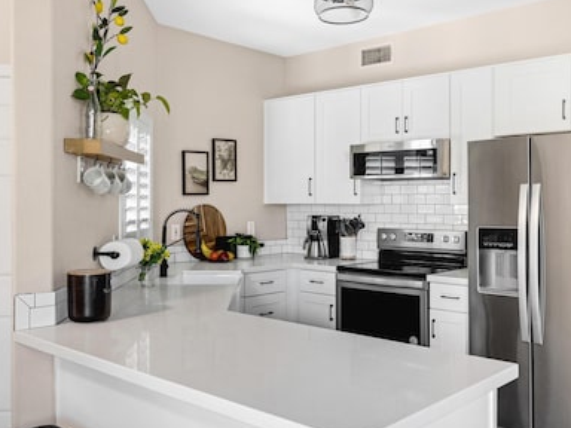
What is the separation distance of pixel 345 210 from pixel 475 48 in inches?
64.9

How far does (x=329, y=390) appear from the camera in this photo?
157 centimetres

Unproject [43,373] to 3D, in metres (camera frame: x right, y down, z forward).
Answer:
(-0.90, 0.60, 2.30)

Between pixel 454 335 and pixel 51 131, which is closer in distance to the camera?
pixel 51 131

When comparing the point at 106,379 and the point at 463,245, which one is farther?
the point at 463,245

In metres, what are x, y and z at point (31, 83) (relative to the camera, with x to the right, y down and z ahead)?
(-0.93, -0.48, 2.24)

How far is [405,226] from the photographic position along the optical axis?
15.7 ft

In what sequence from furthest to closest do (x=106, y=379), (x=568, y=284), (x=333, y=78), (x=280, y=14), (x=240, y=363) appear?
1. (x=333, y=78)
2. (x=280, y=14)
3. (x=568, y=284)
4. (x=106, y=379)
5. (x=240, y=363)

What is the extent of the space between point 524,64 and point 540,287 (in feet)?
4.69

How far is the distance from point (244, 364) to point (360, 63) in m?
3.73

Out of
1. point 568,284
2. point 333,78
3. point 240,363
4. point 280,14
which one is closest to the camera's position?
point 240,363

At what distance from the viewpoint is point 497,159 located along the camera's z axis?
3556mm

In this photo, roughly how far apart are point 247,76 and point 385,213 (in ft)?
5.54

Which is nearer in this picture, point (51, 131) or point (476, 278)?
point (51, 131)

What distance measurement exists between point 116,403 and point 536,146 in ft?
8.36

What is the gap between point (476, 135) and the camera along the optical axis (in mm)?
4073

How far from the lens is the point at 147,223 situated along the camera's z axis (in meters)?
4.26

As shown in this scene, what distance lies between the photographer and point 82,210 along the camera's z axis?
266 cm

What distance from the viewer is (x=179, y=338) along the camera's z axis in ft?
7.13

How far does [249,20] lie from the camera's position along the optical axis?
14.8ft

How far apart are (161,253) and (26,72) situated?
4.67ft

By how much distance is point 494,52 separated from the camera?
4286 millimetres

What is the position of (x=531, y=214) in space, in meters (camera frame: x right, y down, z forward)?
(1.36, 0.00, 3.37)
